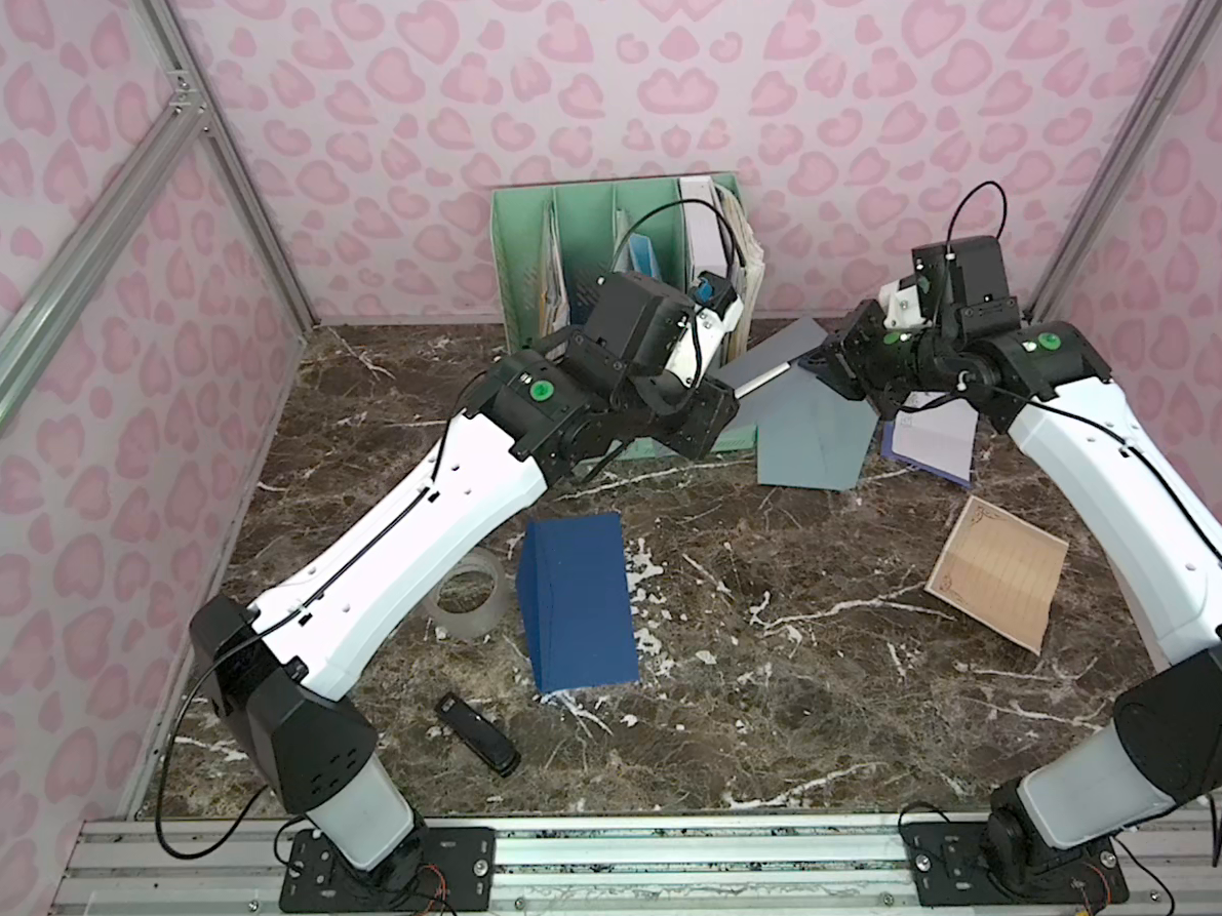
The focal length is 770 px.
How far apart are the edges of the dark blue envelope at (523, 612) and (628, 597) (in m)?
0.127
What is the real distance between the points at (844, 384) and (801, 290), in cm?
55.8
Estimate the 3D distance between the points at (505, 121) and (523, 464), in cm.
67.8
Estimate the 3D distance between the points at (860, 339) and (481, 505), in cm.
39.2
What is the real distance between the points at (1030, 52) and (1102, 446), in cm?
66.0
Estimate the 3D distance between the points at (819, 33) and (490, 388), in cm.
68.6
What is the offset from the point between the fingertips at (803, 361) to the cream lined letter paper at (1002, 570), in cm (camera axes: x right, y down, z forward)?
28.3, 25.6, 16.1
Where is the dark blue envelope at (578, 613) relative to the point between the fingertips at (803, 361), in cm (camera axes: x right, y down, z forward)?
-24.3, 29.9, 12.7
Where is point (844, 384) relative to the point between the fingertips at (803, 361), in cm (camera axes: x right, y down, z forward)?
2.1, 2.3, -7.8
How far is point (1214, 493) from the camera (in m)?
0.918
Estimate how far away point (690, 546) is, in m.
0.977
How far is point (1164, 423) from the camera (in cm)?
100.1
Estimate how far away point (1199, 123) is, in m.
0.924
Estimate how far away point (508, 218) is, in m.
1.064
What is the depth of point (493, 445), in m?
0.486
